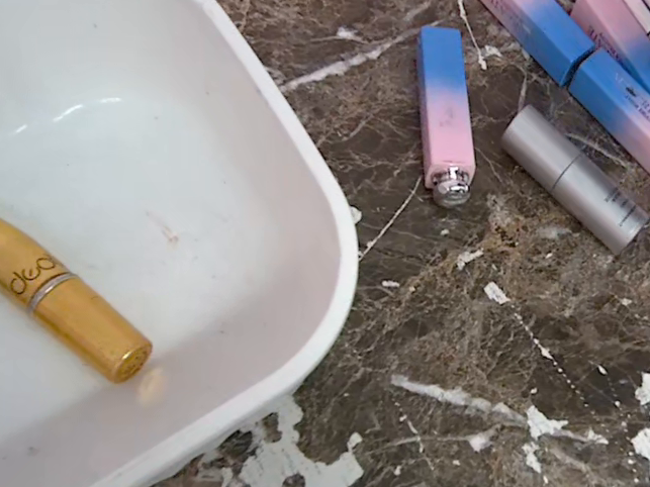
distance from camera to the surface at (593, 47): 32.4 centimeters.
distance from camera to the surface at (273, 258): 28.4 centimeters.
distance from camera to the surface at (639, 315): 28.4 centimeters.
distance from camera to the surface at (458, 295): 28.8 centimeters.
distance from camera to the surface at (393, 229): 30.0 centimeters.
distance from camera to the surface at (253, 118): 25.9 centimeters.
